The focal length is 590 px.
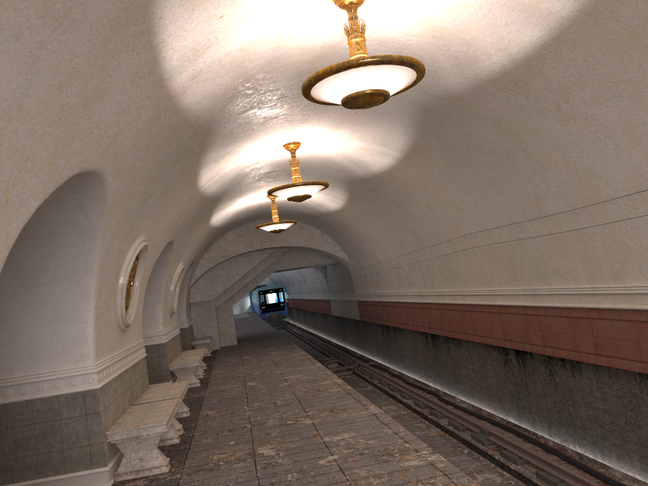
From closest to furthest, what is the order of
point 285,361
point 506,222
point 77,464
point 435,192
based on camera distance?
point 77,464 → point 506,222 → point 435,192 → point 285,361

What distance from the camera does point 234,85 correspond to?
19.6ft

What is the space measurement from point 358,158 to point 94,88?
685cm

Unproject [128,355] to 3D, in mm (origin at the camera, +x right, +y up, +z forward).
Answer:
(-2589, -1484, 7801)

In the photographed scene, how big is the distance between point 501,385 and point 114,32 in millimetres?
8553

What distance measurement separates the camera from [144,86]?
4.47 m

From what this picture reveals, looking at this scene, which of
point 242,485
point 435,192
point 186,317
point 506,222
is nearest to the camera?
point 242,485

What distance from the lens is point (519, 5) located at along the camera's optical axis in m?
4.81

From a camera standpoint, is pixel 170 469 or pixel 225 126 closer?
pixel 170 469

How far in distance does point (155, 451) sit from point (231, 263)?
1357 centimetres

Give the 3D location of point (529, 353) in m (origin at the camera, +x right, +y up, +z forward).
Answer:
(3.07, -1.66, 8.85)

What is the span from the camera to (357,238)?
16473 mm

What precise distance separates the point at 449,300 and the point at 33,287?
25.5 ft

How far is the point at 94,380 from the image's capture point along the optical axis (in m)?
5.98

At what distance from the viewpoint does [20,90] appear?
9.72 ft

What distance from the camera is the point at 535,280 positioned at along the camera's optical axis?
26.8 ft

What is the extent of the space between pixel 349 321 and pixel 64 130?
1927cm

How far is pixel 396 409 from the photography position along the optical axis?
12.5 meters

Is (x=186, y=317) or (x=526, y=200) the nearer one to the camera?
(x=526, y=200)

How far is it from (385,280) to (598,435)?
8.91m

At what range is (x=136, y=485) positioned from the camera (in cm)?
580

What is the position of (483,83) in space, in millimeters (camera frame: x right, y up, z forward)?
(1676, 1680, 6223)

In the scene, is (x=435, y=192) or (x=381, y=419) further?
(x=435, y=192)
